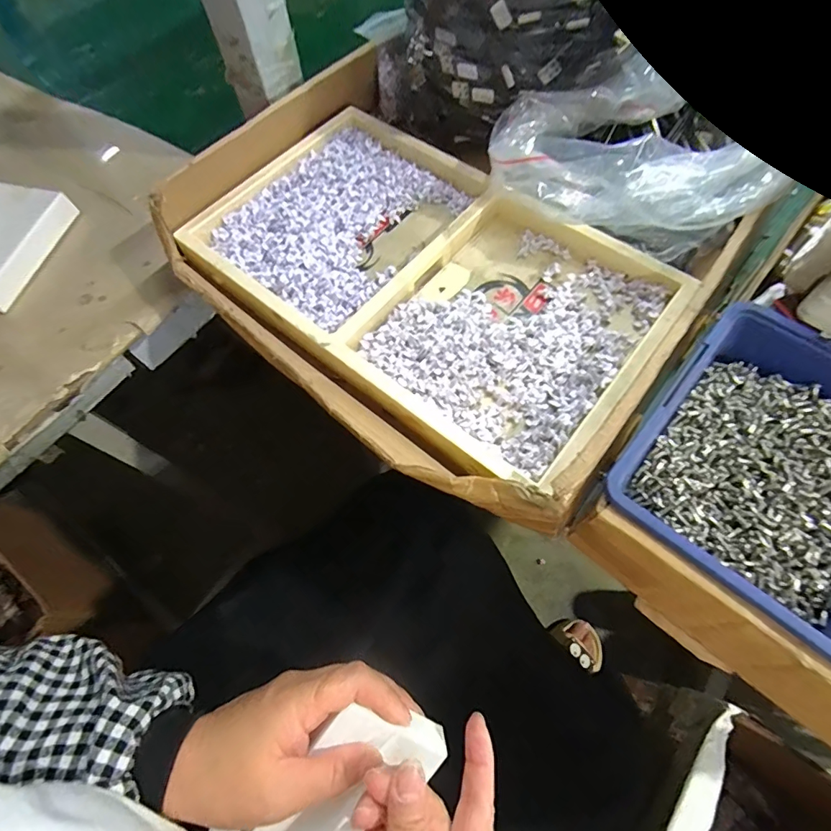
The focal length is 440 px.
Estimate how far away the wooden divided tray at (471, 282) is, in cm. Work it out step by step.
Edge pixels: (242, 182), (614, 421)
Real size ≈ 31.3 cm
Size in the image = sqrt((614 - 242)^2 + (421 - 182)^2) = 442 px
Depth = focal length * real size / size in the image = 440 * 31.3 / 442 = 31.2 cm
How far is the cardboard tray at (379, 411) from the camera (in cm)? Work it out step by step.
Edge pixels: (171, 176), (656, 384)
Real size ≈ 37.0 cm
Size in the image = sqrt((656 - 171)^2 + (384 - 176)^2) = 528 px
Depth = focal length * real size / size in the image = 440 * 37.0 / 528 = 30.8 cm
